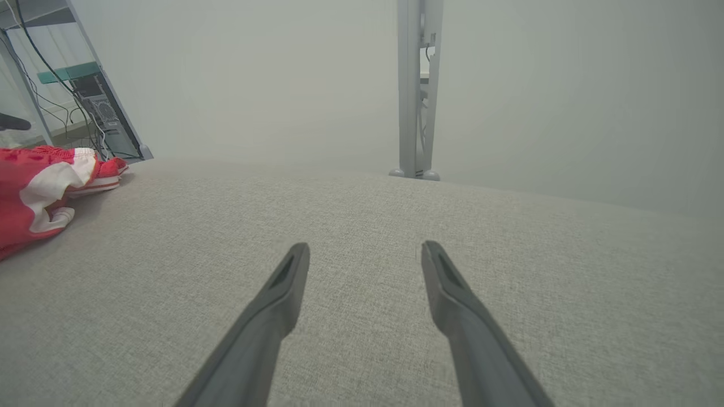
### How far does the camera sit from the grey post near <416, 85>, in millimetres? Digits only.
541

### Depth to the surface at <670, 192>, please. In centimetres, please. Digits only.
45.6

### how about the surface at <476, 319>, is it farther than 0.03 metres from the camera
Yes

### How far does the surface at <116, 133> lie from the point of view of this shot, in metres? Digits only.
1.452

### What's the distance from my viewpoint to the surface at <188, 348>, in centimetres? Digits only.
17.0

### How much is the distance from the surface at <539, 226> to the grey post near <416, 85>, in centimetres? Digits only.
40.5

